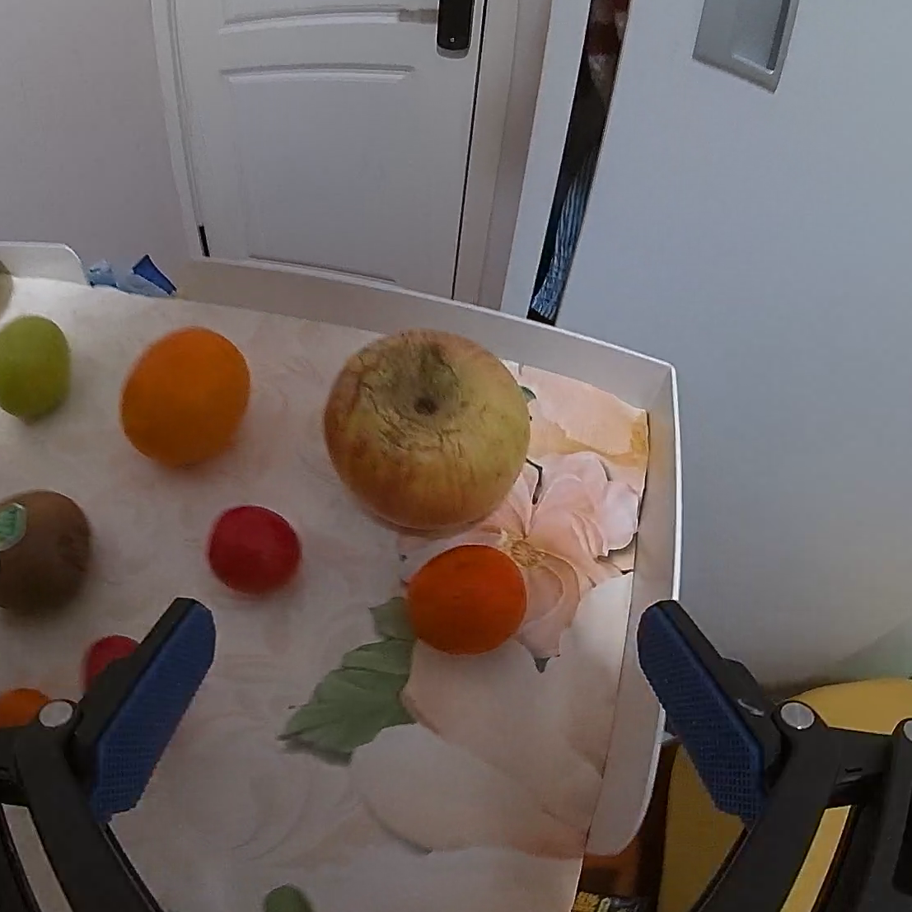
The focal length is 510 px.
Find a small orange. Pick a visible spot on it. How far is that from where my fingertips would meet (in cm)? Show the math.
Where the fingertips would meet: at (426, 601), depth ~ 12.9 cm
Small orange: at (466, 597), depth ~ 14.9 cm
Ahead = object depth - fingertip depth = 14.9 - 12.9 = 2.0 cm
Right of the fingertips ~ 1.2 cm
Down from the fingertips ~ 0.4 cm
Distance = sqrt(ahead**2 + right**2 + down**2) = sqrt(2.0**2 + 1.2**2 + 0.4**2) = 2.4 cm
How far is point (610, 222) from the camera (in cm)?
23.8
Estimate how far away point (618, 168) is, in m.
0.21
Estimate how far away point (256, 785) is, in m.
0.13
